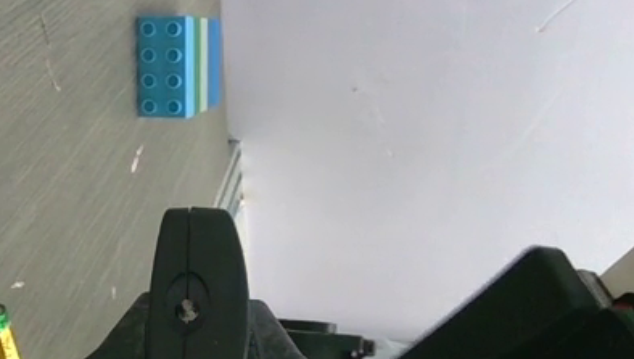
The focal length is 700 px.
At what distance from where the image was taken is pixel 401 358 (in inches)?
8.23

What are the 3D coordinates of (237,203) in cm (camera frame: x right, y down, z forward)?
(-9.5, 2.8, 81.0)

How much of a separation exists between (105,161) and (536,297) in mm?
263

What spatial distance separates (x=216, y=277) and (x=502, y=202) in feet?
2.476

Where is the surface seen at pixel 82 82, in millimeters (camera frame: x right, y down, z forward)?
(-121, -50, 349)

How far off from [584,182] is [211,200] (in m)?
0.407

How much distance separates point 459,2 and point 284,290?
0.409m

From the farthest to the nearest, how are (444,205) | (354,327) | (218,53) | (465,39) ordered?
(354,327) > (444,205) > (465,39) > (218,53)

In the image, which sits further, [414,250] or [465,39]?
[414,250]

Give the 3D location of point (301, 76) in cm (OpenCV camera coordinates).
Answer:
(-1.9, -10.8, 74.8)

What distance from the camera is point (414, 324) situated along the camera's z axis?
2.992ft

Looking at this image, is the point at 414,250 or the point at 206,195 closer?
the point at 206,195

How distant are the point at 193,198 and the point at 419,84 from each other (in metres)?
0.282

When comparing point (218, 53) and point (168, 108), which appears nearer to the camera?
point (168, 108)

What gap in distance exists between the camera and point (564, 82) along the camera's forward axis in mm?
744

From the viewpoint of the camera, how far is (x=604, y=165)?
2.583 feet

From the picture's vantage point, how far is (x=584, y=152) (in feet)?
2.559

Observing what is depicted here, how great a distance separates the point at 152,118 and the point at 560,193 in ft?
1.668

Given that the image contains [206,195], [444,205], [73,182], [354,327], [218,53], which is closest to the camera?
[73,182]

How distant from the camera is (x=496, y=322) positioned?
20.0 cm

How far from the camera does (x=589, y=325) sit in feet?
0.631

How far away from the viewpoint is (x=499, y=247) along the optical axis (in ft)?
2.767

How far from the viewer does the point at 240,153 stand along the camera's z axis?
798mm
